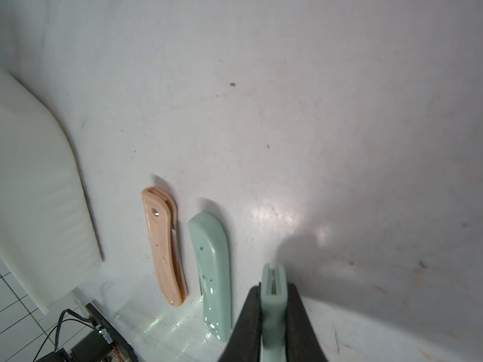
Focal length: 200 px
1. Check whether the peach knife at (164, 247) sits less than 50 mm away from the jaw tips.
no
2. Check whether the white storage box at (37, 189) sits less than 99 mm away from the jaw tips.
no
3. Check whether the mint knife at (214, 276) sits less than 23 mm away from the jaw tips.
no
